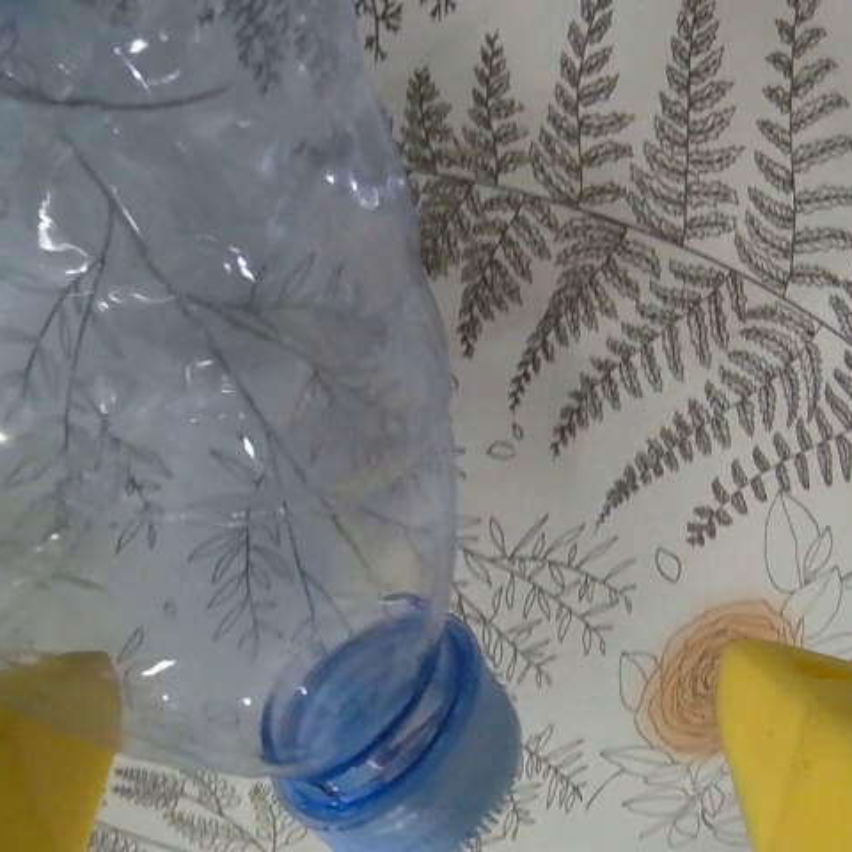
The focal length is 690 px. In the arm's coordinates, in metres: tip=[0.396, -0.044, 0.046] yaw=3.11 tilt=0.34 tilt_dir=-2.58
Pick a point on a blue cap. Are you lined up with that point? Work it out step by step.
Blue cap: at (393, 755)
Spot straight below the gripper: (408, 674)
Gap right in the image ≈ -0.004 m
Gap up in the image ≈ -0.009 m
Image right, in the arm's axes = (cos(yaw), sin(yaw)) = (cos(3.11), sin(3.11)) = (-1.000, 0.032)
Image up, in the arm's axes = (-sin(yaw), cos(yaw)) = (-0.032, -1.000)
Move = gap right × image right + gap up × image up = -0.004 × (-1.000, 0.032) + (-0.009) × (-0.032, -1.000) = (0.004, 0.009) m
Target = tip + move = (0.396, -0.044) + (0.004, 0.009) = (0.400, -0.035) m
Distance to move = √(0.004² + 0.009²) = 0.010 m
Lined up (within 0.02 m)? 0.010 < 0.02, so yes
